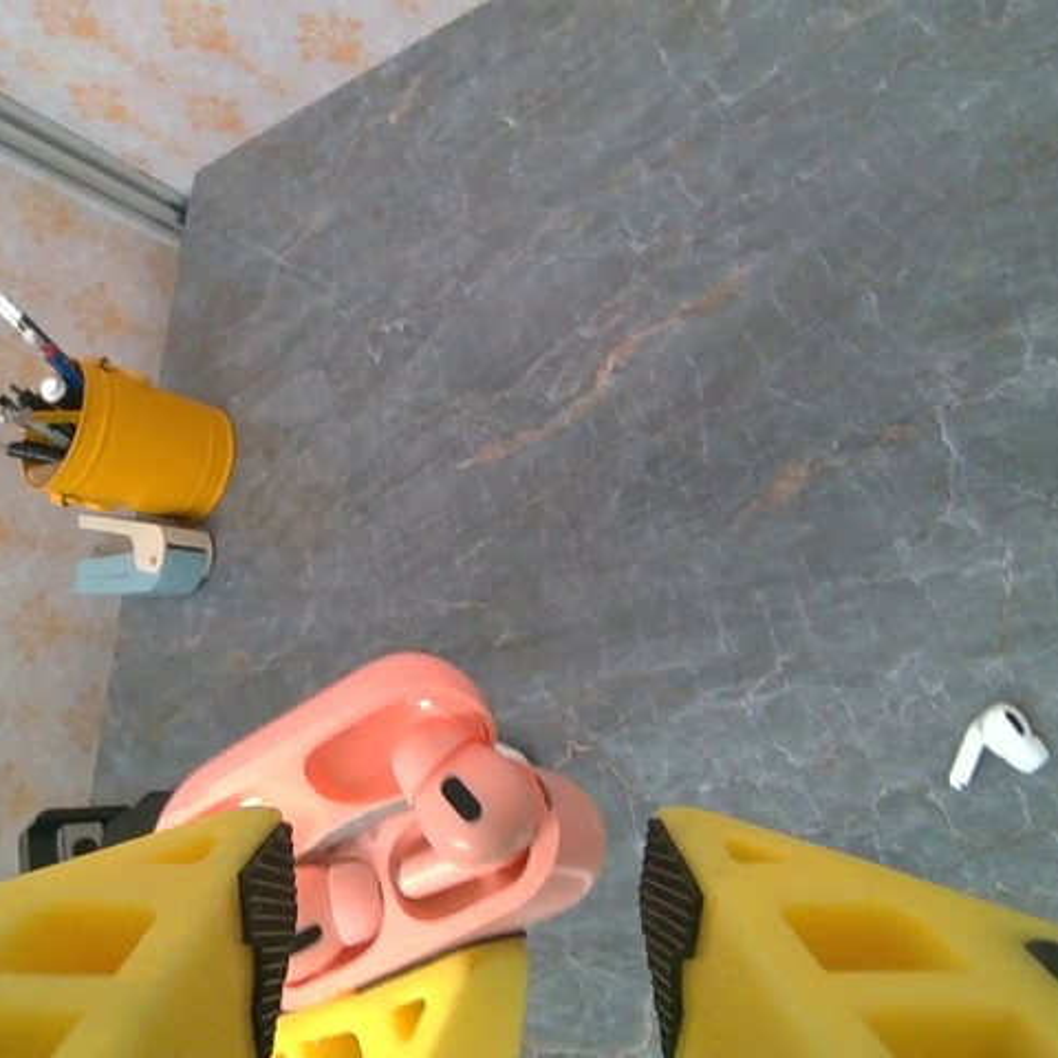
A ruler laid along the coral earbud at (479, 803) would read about 2.2 centimetres.
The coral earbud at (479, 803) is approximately 1.6 centimetres in width.
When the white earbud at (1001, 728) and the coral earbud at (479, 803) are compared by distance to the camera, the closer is the coral earbud.
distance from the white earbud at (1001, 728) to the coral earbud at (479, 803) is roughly 24.2 centimetres
